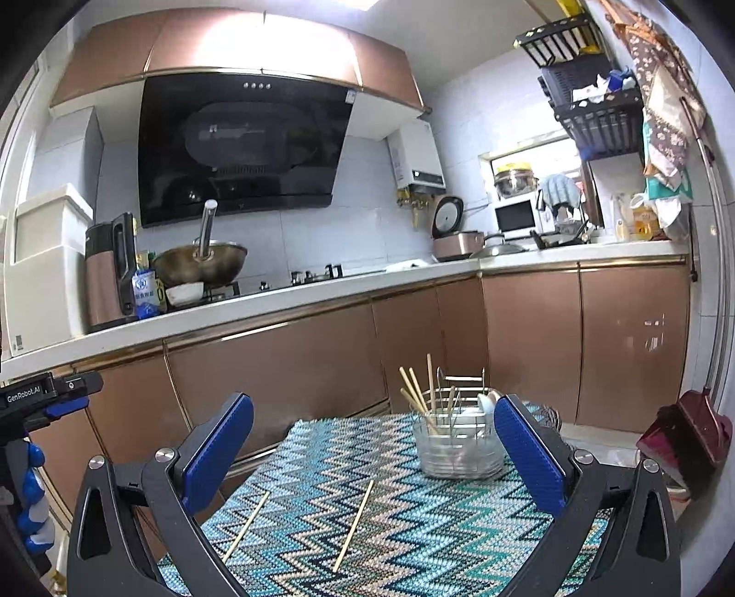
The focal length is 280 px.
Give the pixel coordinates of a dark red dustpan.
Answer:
(689,427)

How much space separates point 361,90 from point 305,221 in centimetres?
69.0

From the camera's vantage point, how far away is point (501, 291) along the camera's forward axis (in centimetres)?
110.4

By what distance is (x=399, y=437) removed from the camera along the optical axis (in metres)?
0.547

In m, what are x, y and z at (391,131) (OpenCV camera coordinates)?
(0.101, -1.088, 1.445)

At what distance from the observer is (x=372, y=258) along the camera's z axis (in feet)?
4.994

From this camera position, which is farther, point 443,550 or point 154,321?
point 154,321

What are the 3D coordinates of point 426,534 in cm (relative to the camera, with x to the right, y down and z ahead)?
(6.9, 29.4, 28.6)

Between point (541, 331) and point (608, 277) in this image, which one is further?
point (541, 331)

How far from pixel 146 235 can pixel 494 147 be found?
1.936m

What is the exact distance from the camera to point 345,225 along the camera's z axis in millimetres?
1423

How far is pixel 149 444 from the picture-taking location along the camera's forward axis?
44.0 cm

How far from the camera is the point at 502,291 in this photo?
1.100 metres

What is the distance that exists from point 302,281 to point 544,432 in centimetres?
100.8

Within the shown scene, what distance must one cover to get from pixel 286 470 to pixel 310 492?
9.4cm

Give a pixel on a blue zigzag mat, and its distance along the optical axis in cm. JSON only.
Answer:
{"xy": [414, 528], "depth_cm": 30.2}

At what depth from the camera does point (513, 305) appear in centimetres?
106.9

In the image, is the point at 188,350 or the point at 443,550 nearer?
the point at 443,550

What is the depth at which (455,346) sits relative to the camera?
3.496 ft

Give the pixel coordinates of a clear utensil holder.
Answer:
(460,448)
